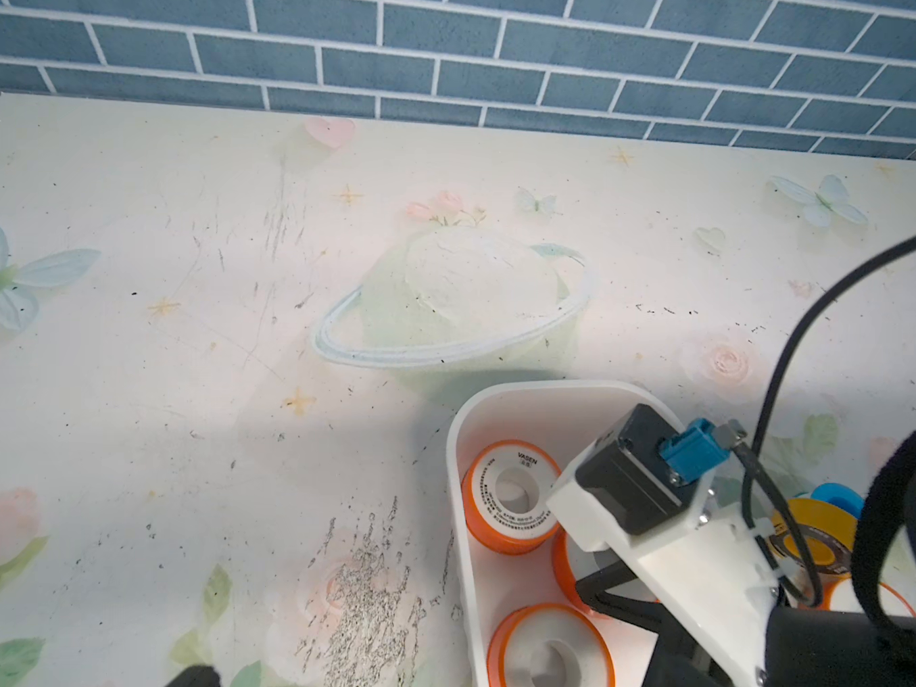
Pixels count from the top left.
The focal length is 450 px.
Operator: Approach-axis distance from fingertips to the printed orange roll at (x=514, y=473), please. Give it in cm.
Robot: 21 cm
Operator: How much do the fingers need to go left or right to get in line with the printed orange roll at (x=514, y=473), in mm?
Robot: right by 57 mm
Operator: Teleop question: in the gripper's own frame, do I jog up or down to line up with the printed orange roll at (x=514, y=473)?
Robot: down
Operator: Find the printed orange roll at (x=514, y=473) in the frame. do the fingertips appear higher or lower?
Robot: lower
